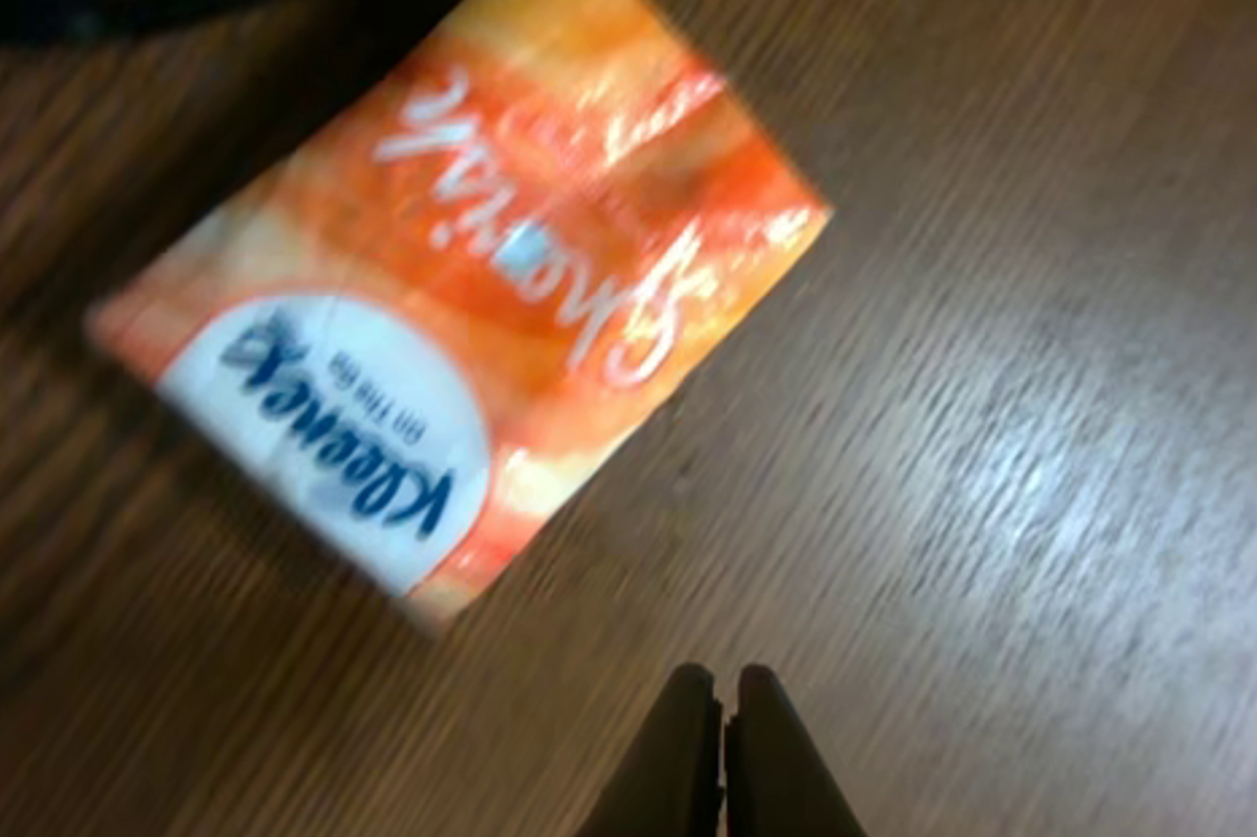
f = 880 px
the tissue pack major axis length = 7.3 cm
the tissue pack span across = 5.0 cm
